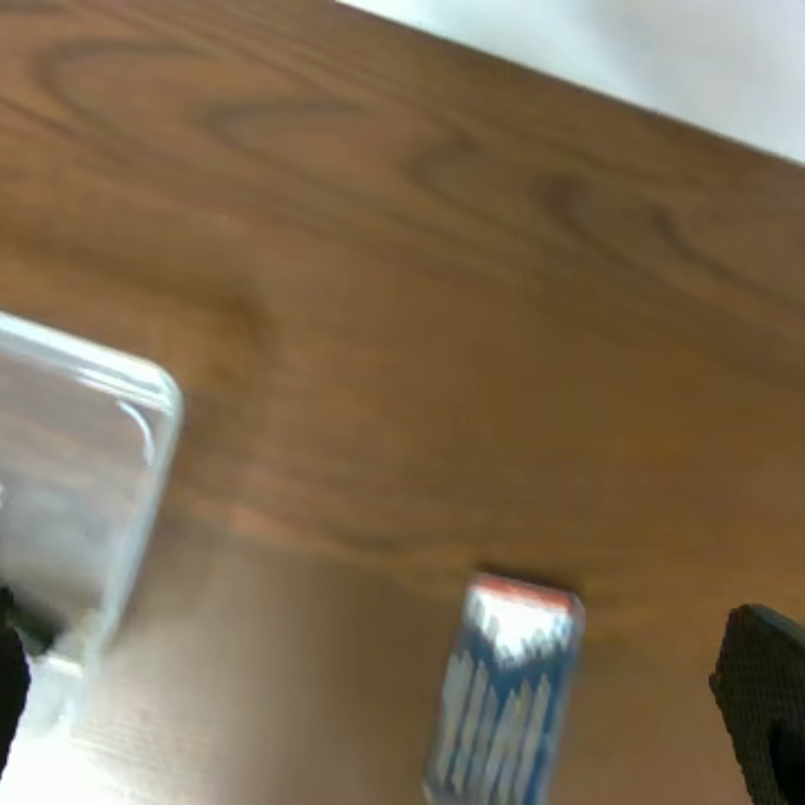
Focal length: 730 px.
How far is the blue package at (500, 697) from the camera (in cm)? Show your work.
True span ≈ 7.7 cm
Edge pixels: (443, 685), (565, 712)
Span in pixels = √((565 − 443)² + (712 − 685)²) = 125 px
Depth = focal length × true span / span in pixels = 730 × 7.7 / 125 = 45.0 cm
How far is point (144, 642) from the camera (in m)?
0.42
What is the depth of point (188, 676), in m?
0.42
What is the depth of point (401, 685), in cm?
43.6
